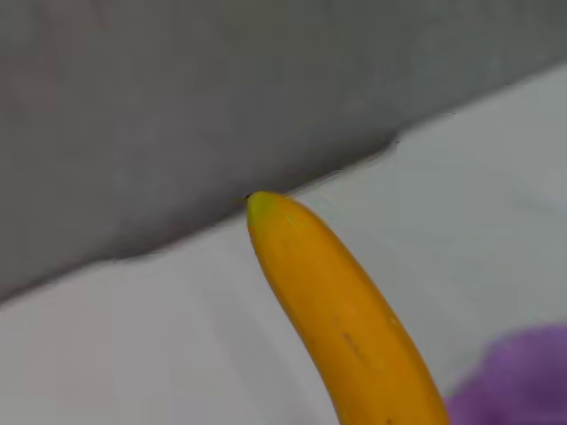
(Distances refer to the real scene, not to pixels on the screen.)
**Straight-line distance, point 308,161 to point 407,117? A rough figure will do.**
15 centimeters

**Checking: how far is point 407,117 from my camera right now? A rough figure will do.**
71 centimeters

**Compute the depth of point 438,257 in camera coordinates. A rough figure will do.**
54 centimeters

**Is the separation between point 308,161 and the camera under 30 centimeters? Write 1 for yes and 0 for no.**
0

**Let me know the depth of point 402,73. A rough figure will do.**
65 centimeters

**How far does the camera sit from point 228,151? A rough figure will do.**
61 centimeters

